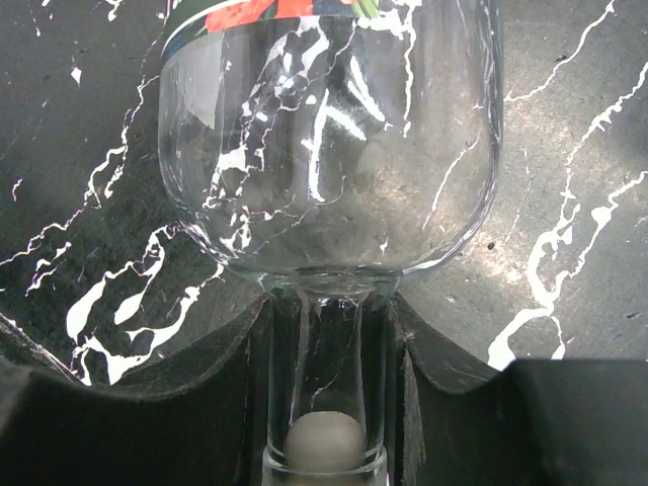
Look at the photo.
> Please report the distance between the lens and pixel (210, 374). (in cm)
7.7 cm
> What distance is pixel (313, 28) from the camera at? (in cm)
8.4 cm
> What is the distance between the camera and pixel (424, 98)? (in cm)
8.7 cm
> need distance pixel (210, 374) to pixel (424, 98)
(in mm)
66 mm
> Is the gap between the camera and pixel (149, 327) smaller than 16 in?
Yes
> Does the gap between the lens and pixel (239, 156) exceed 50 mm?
Yes
